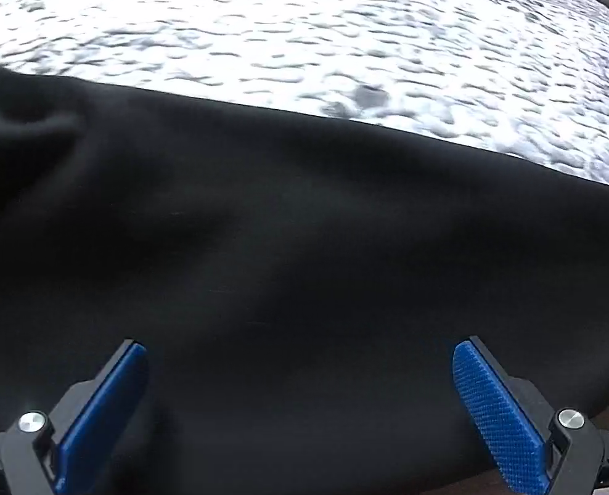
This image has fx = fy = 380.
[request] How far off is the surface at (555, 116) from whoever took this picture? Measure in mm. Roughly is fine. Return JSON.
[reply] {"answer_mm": 248}
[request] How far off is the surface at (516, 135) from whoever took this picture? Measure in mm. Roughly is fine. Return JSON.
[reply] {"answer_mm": 226}
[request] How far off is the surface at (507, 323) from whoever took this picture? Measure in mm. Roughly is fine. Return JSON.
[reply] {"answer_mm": 144}
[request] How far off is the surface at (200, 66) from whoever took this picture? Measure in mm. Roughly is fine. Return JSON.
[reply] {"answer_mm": 218}
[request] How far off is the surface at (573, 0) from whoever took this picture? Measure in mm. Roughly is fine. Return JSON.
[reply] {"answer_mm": 459}
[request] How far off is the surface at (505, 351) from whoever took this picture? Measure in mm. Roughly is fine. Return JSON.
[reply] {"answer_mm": 136}
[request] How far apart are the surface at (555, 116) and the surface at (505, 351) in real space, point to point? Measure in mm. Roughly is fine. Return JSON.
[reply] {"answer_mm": 223}
